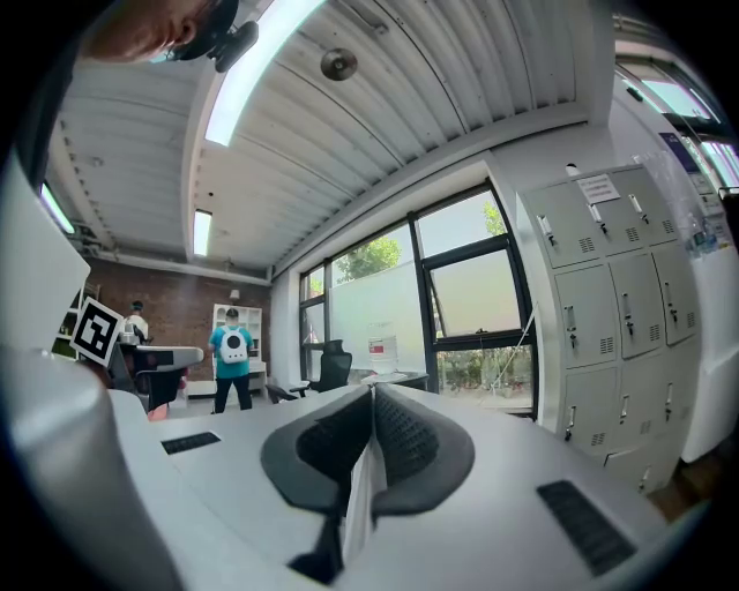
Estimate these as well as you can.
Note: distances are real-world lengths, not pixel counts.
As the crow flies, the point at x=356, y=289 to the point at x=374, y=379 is 1.58 m.
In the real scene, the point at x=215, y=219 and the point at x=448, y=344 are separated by 3.74 m, point to point.
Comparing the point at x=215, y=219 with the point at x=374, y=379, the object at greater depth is the point at x=215, y=219.
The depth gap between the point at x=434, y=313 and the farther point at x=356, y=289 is 0.88 m.
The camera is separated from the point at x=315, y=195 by 2.13 m.
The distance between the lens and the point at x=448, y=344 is 1.61 m.
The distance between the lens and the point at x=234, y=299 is 3.65 m.
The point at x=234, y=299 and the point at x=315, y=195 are 3.33 m apart.
